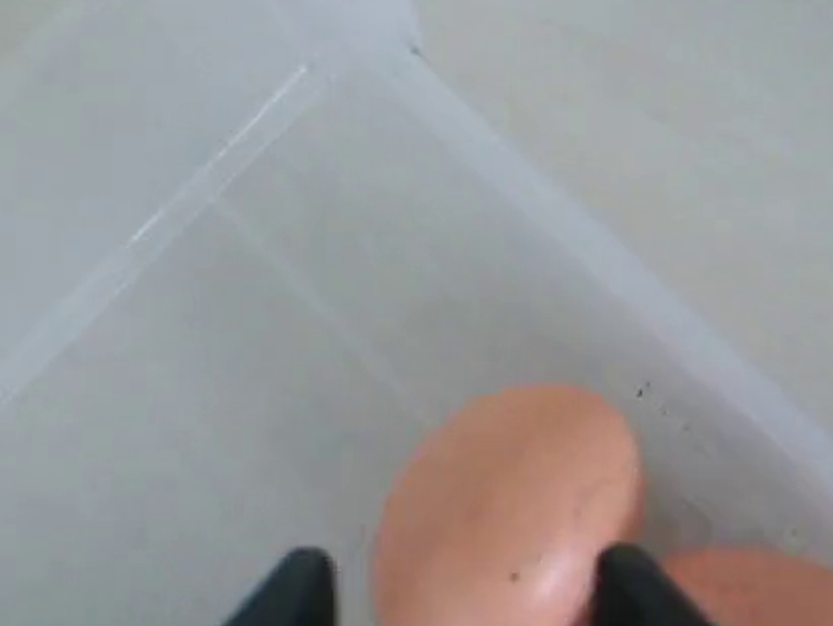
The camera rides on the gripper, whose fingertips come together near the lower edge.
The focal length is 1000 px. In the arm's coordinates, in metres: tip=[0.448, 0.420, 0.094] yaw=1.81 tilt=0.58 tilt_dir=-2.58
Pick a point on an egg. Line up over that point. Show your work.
Egg: at (508, 501)
Spot straight below the gripper: (515, 599)
Gap right in the image ≈ -0.001 m
Gap up in the image ≈ 0.016 m
Image right, in the arm's axes = (cos(yaw), sin(yaw)) = (cos(1.81), sin(1.81)) = (-0.237, 0.972)
Image up, in the arm's axes = (-sin(yaw), cos(yaw)) = (-0.972, -0.237)
Move = gap right · image right + gap up · image up = -0.001 · (-0.237, 0.972) + 0.016 · (-0.972, -0.237) = (-0.015, -0.005) m
Goal = tip + move = (0.448, 0.420) + (-0.015, -0.005) = (0.433, 0.415) m
Distance to move = √((-0.015)² + (-0.005)²) = 0.016 m
Lined up before the move (within 0.02 m)? 0.016 < 0.02, so yes
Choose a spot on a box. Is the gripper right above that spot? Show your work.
Box: at (153, 311)
Spot straight below the gripper: (515, 599)
Gap right in the image ≈ -0.090 m
Gap up in the image ≈ 0.060 m
Image right, in the arm's axes = (cos(yaw), sin(yaw)) = (cos(1.81), sin(1.81)) = (-0.237, 0.972)
Image up, in the arm's axes = (-sin(yaw), cos(yaw)) = (-0.972, -0.237)
Move = gap right · image right + gap up · image up = -0.090 · (-0.237, 0.972) + 0.060 · (-0.972, -0.237) = (-0.037, -0.102) m
Goal = tip + move = (0.448, 0.420) + (-0.037, -0.102) = (0.411, 0.318) m
Distance to move = √((-0.037)² + (-0.102)²) = 0.109 m
Lined up (within 0.02 m)? 0.109 ≥ 0.02, so no
